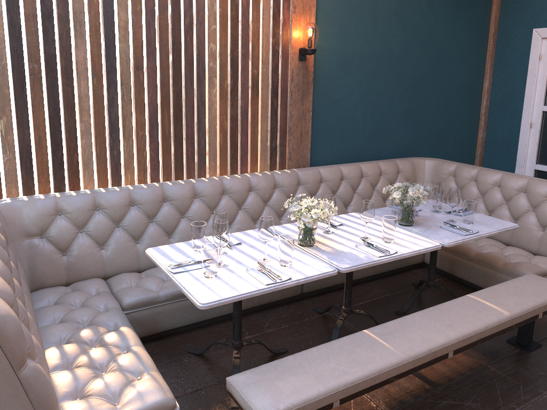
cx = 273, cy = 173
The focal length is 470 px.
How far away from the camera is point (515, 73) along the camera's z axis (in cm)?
527

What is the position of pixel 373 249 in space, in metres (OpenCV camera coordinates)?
(0.58, 0.45, 2.77)

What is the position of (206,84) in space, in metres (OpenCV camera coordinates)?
(-0.52, -0.70, 3.72)

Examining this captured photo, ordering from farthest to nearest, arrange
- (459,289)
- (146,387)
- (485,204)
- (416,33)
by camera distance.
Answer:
(416,33) > (485,204) > (459,289) > (146,387)

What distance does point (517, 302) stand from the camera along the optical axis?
2.75 meters

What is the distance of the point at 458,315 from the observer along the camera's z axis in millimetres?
2596

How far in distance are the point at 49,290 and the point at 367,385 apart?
2.02 meters

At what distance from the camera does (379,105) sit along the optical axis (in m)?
4.74

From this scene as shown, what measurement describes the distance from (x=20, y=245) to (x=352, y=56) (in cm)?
317

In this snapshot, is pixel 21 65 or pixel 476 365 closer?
pixel 476 365

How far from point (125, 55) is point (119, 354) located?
2.01 metres

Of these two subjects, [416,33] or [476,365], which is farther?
[416,33]

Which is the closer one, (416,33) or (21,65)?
(21,65)

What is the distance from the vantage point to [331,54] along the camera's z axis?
4319 mm

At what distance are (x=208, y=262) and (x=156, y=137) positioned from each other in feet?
5.06

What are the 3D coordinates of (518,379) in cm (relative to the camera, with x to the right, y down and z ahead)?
(140, 117, 269)

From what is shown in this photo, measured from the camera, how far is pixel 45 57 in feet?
10.1

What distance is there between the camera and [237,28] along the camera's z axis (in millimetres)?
3744

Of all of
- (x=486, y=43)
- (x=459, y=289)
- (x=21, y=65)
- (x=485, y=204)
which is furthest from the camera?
(x=486, y=43)

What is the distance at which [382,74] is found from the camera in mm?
4688

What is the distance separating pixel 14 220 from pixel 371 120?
325 cm

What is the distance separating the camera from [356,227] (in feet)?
10.5

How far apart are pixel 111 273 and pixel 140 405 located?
141 centimetres
